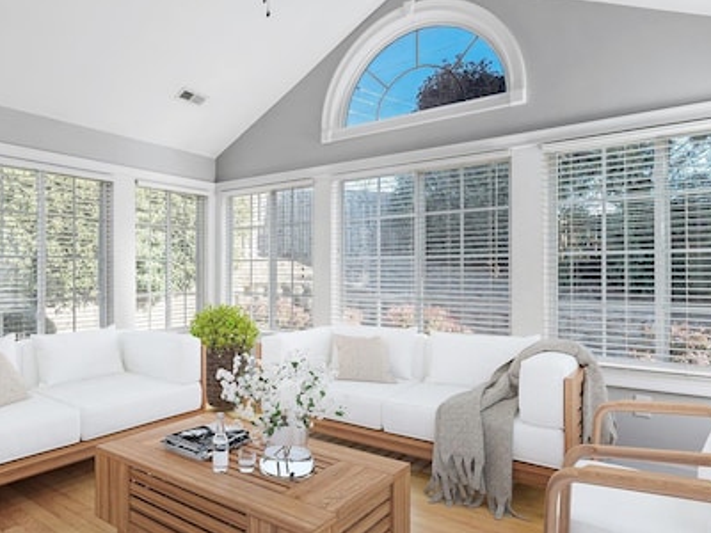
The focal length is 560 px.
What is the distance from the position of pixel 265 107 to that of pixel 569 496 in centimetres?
472

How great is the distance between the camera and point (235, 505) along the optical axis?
210cm

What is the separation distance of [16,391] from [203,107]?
314 cm

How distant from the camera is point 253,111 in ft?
18.7

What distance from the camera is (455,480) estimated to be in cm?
330

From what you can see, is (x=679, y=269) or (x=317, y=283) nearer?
(x=679, y=269)

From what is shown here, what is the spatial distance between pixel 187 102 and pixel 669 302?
4161 mm

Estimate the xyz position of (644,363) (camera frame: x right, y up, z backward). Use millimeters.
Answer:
(1891, -648, -4041)

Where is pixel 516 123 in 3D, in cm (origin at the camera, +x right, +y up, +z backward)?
(118, 107, -446)

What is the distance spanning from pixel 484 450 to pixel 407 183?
2.51 m

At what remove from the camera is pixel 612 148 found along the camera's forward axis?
414 centimetres

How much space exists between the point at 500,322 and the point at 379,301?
3.60 feet

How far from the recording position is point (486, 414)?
3394mm

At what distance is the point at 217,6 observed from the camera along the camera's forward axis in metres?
4.25

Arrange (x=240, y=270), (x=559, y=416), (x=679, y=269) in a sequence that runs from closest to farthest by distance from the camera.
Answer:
1. (x=559, y=416)
2. (x=679, y=269)
3. (x=240, y=270)

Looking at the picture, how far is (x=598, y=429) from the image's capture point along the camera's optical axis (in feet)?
9.21

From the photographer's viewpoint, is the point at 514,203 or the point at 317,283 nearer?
the point at 514,203

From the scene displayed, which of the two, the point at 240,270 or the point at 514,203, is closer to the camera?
the point at 514,203

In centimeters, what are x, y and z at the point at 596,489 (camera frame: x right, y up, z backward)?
(93, -88, -237)

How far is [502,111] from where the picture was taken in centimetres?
453

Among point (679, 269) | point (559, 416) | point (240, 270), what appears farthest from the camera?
point (240, 270)

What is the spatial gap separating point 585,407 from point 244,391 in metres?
2.06

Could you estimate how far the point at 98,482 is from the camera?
8.45ft
